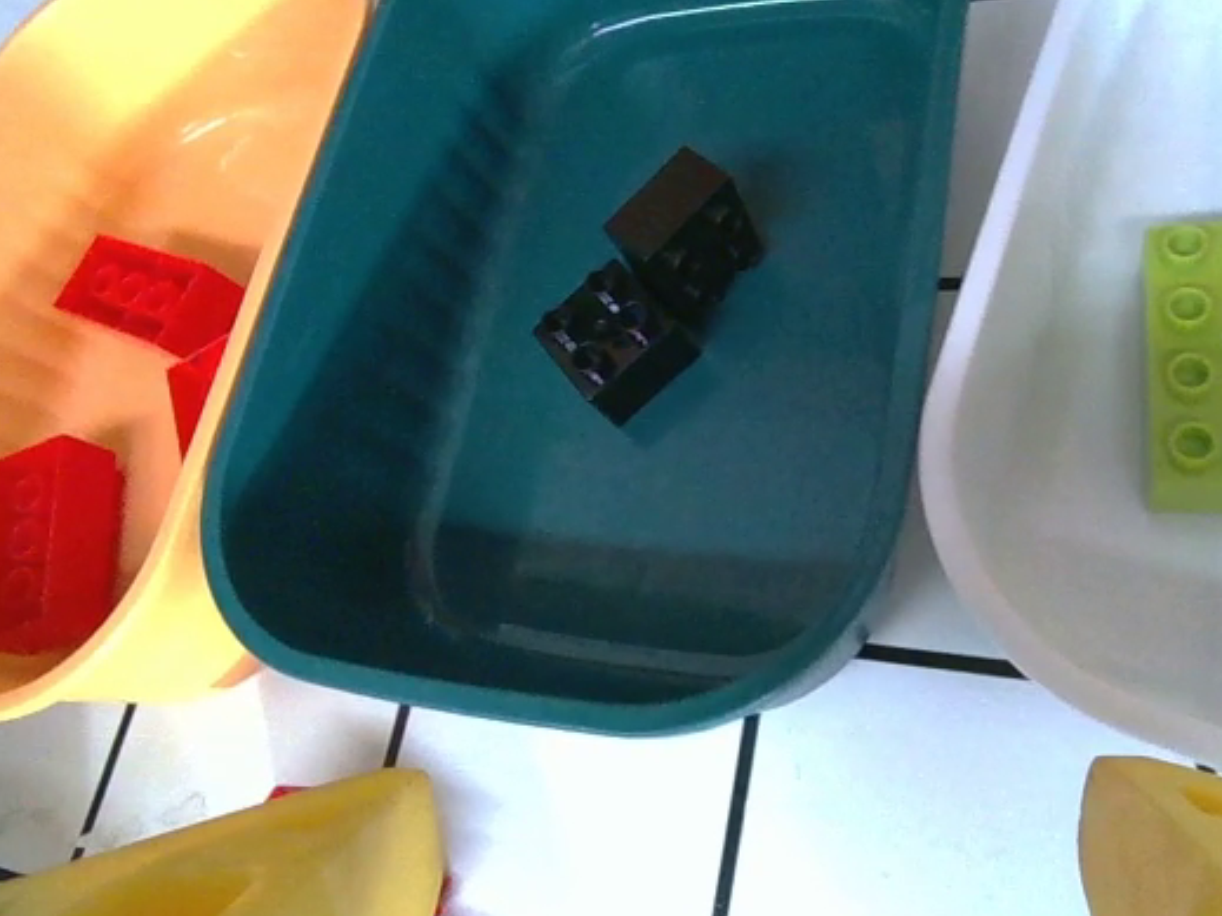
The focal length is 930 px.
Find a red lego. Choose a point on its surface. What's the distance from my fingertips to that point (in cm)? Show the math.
Where the fingertips would meet: at (754, 814), depth ≈ 9.3 cm
Red lego: at (52, 538), depth ≈ 28.5 cm
Ahead = object depth − fingertip depth = 28.5 − 9.3 = 19.2 cm
Right of the fingertips ≈ -21.3 cm
Down from the fingertips ≈ -1.4 cm
Straight-line distance = √(ahead² + right² + down²) = √(19.2² + (-21.3)² + (-1.4)²) = 28.7 cm
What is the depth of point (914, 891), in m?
0.201
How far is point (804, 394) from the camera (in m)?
0.247
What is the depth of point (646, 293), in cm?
25.3
